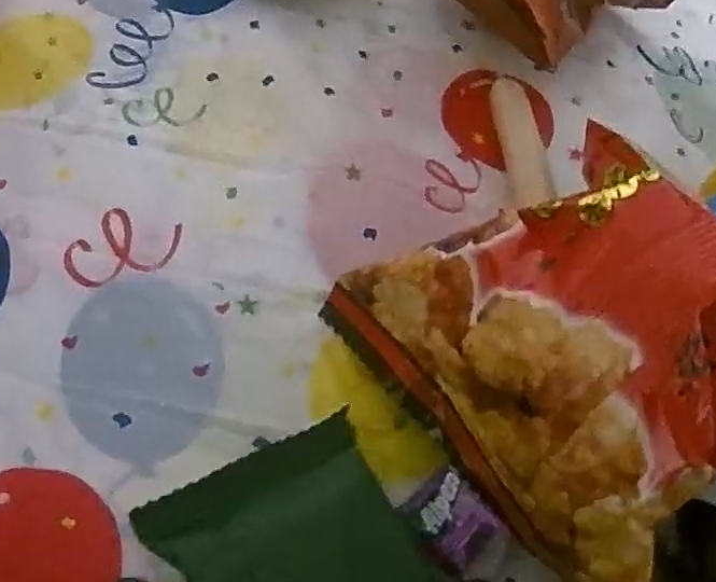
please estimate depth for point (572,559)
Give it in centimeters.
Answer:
14.5 cm
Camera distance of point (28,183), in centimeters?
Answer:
19.0 cm
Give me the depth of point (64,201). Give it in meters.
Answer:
0.190 m
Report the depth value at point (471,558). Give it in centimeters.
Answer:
16.4 cm
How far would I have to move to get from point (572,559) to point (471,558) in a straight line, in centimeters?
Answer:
2.7 cm
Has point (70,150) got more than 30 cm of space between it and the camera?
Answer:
No
